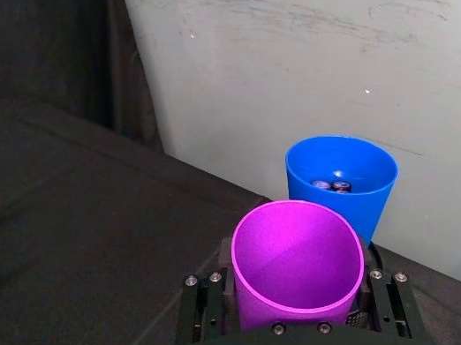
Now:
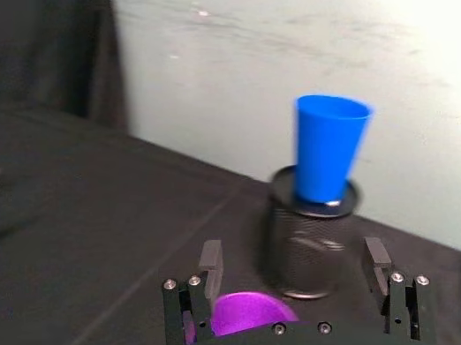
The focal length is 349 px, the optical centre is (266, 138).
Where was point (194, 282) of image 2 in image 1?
on the gripper
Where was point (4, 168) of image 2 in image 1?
[4, 198]
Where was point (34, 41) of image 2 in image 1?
[41, 37]
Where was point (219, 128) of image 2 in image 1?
[247, 113]
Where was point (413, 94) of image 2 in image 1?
out of view
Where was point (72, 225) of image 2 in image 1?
[59, 279]
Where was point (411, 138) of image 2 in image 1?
out of view
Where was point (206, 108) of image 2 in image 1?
[231, 92]
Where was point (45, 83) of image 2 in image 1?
[61, 80]
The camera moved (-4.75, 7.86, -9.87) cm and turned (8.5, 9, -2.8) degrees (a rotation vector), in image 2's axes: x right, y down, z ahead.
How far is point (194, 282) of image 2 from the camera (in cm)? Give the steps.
Match in image 1: it moves with the camera, so can't triangulate
Depth by eye ≈ 13.8 cm
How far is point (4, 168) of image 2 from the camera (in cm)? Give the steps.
Match in image 1: (4, 198)
Lens distortion: small
With the camera's turn undone = (4, 198) rotated by (-8.5, -9, 2.8) degrees = (-112, 250)
Parallax in x = -112 - 4 = -116 px
Pixels from centre = -112 - 266 = -378 px
Depth = (focal length · move right - pixels from centre · move ahead) / parallax = (349 · (-4.75) - (-378) · (-9.87)) / (-116) = (-1657.75 - 3730.86) / (-116) = -5388.61 / (-116) = 46.5 cm
